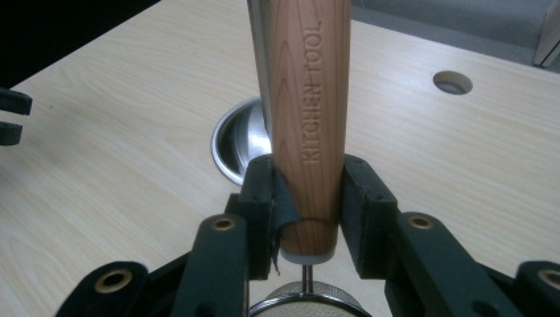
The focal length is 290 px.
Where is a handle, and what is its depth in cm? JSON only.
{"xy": [309, 49], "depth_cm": 8.1}
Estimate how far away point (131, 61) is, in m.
0.452
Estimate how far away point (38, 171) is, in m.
0.336
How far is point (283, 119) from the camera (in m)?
0.089
